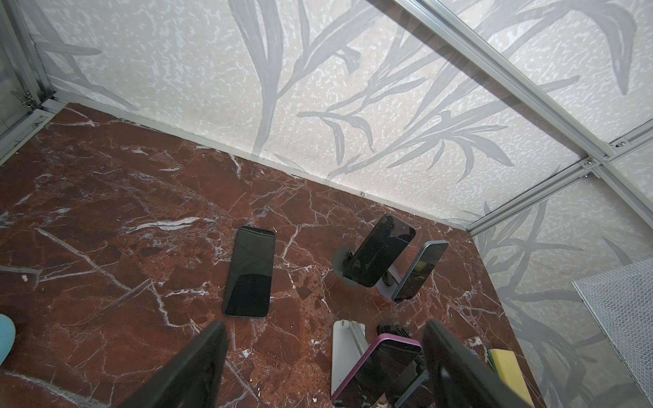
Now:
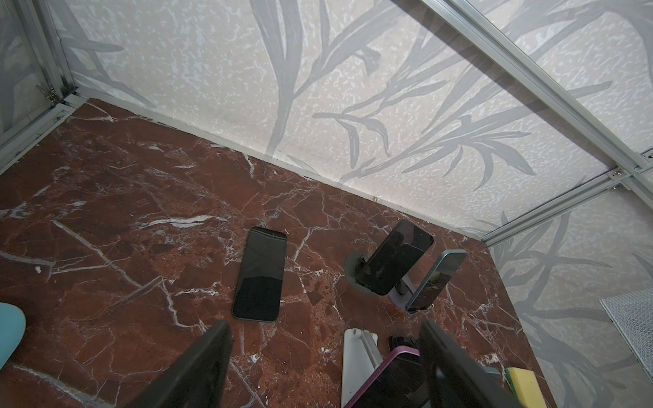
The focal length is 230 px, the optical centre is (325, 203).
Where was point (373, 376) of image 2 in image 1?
[359, 362]
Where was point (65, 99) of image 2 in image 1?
[43, 104]
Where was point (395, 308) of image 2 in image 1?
[382, 299]
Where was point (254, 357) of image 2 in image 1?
[246, 352]
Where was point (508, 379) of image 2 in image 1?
[490, 360]
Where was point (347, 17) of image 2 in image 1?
[326, 18]
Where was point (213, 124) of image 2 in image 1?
[198, 125]
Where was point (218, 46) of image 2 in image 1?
[199, 47]
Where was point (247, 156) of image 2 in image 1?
[233, 156]
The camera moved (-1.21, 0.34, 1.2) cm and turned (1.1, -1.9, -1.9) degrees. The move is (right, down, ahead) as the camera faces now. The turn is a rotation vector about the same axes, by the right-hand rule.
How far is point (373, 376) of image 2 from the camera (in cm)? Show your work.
Same point in image 1: (359, 362)
Lens distortion: small, but non-square pixels can throw off triangulation
Depth by eye ≈ 28.9 cm
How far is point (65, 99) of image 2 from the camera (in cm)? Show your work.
Same point in image 1: (43, 104)
Lens distortion: small, but non-square pixels can throw off triangulation
Depth by eye ≈ 41.3 cm
